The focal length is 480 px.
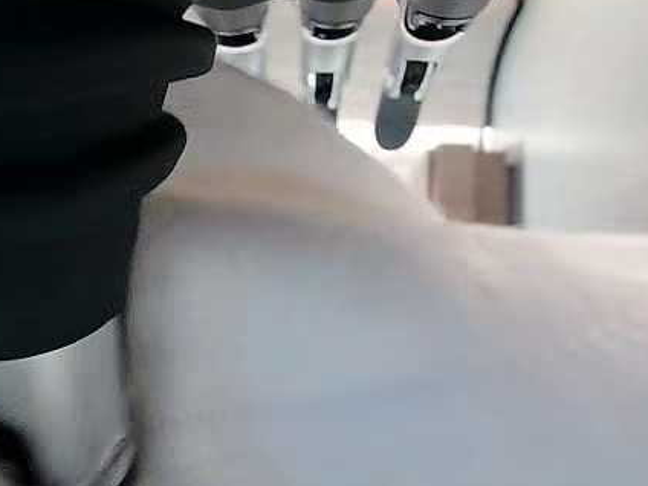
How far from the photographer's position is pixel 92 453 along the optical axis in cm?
9.6

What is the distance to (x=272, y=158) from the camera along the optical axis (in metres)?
0.113

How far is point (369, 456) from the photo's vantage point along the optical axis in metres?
0.101

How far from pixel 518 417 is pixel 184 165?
89mm

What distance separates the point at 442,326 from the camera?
0.104 metres

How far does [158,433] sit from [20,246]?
0.057 meters

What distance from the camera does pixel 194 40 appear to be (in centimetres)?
6.6

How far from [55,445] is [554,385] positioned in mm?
107

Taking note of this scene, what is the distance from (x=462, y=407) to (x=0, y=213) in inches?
3.67

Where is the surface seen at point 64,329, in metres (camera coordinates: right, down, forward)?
(-0.046, 0.015, 0.080)

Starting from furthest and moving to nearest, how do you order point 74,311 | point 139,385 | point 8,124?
point 139,385
point 74,311
point 8,124

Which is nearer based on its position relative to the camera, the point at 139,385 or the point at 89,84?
the point at 89,84

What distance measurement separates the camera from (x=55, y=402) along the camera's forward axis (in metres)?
0.087

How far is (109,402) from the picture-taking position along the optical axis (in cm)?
9.3

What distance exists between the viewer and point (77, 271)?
73 millimetres

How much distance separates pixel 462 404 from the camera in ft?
0.343

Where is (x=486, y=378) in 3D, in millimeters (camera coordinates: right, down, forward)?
(34, 29, 106)

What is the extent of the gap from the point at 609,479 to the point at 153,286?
106 mm

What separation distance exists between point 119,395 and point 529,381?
8.7 cm

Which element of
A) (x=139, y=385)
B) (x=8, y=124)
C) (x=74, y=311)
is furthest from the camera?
(x=139, y=385)

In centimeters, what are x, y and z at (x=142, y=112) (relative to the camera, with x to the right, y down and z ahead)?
(-2.5, -1.8, 6.5)

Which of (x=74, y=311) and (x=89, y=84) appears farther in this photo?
(x=74, y=311)
